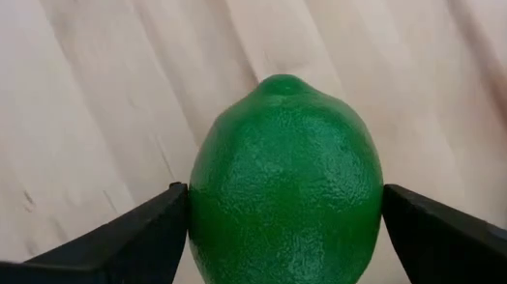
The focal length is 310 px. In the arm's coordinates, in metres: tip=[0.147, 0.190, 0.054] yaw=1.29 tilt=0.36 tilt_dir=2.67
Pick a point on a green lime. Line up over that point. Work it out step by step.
Green lime: at (285, 198)
Spot straight below the gripper: (291, 195)
Offset right in the picture ≈ -0.005 m
Offset up in the picture ≈ 0.004 m
Picture right, in the arm's axes = (cos(yaw), sin(yaw)) = (cos(1.29), sin(1.29)) = (0.277, 0.961)
Picture up, in the arm's axes = (-sin(yaw), cos(yaw)) = (-0.961, 0.277)
Move = offset right × picture right + offset up × picture up = -0.005 × (0.277, 0.961) + 0.004 × (-0.961, 0.277) = (-0.005, -0.004) m
Target = tip + move = (0.147, 0.190) + (-0.005, -0.004) = (0.142, 0.186) m
Distance to move = √((-0.005)² + (-0.004)²) = 0.006 m
Lined up already (within 0.02 m)? 0.006 < 0.02, so yes
